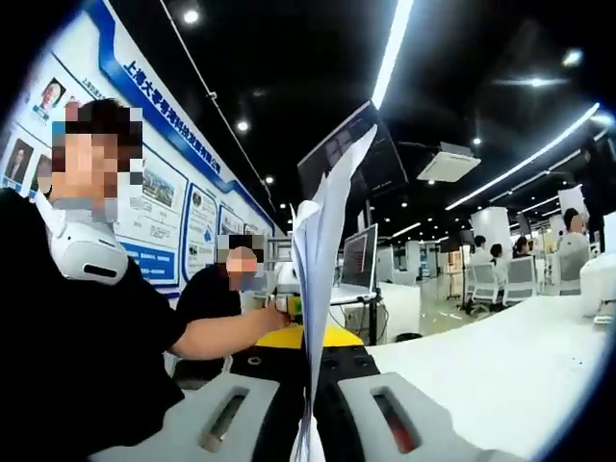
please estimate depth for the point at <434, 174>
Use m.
2.870 meters
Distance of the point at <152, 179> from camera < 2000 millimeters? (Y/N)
Y
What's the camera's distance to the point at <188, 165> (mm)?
1780 millimeters
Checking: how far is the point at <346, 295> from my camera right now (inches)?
25.3 inches
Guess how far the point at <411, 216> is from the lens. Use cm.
481.0 centimeters
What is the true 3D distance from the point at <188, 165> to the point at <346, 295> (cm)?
202.7 centimeters
